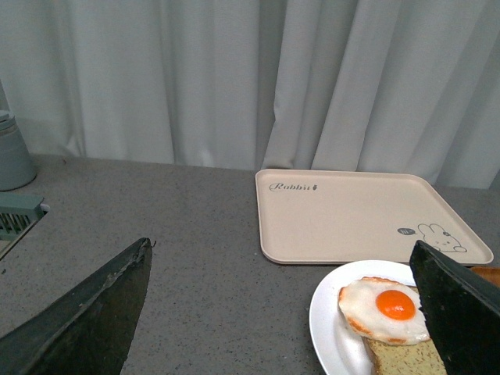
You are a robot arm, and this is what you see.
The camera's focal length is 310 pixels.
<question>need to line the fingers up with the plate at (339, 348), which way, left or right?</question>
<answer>Right</answer>
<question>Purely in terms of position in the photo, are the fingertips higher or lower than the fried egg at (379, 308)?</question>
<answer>Higher</answer>
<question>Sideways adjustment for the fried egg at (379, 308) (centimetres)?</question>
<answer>Right by 14.3 cm</answer>
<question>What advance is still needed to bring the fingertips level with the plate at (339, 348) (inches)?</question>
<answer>About 5.3 in</answer>
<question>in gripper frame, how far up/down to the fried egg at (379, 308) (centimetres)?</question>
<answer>Down by 23.6 cm</answer>
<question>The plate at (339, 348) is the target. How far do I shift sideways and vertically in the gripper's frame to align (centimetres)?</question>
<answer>Right by 9.1 cm, down by 26.0 cm</answer>
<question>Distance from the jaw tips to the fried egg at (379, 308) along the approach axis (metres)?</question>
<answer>About 0.170 m</answer>
